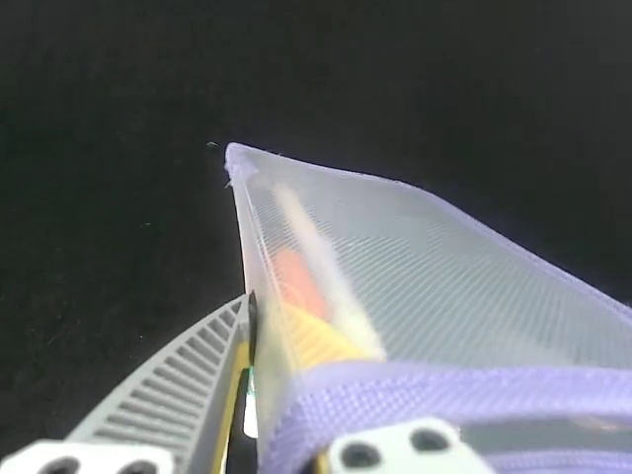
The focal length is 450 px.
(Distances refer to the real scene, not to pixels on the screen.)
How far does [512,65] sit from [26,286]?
0.339 m

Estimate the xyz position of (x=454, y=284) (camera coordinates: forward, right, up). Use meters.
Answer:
(0.214, 0.071, -0.026)

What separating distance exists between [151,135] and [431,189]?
0.180 m

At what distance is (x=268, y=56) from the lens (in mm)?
281

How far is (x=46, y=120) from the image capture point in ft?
0.830

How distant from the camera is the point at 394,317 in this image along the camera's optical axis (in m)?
0.186

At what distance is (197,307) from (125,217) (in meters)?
0.066

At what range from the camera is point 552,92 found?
1.058 ft

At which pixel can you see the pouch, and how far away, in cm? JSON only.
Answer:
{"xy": [426, 286], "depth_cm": 20.7}

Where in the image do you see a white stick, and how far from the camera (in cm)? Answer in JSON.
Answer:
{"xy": [320, 272], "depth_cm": 19.8}

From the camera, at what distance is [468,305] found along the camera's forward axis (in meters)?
0.203

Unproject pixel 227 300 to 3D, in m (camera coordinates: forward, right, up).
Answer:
(0.269, -0.047, -0.042)

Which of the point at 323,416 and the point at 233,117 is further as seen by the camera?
the point at 233,117

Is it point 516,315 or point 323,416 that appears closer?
point 323,416

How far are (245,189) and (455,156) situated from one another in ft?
0.503

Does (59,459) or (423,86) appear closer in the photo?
(59,459)

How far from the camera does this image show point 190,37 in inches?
10.70

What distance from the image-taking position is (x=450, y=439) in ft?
0.243

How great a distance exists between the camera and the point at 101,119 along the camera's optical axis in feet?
0.850
